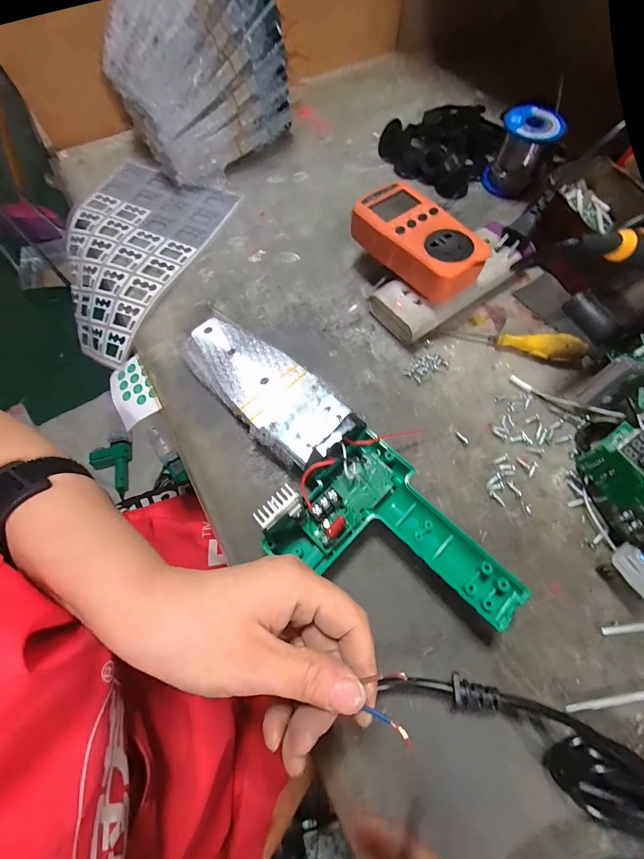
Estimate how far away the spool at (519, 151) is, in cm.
38.4
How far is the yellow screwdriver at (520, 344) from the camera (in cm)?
31.3
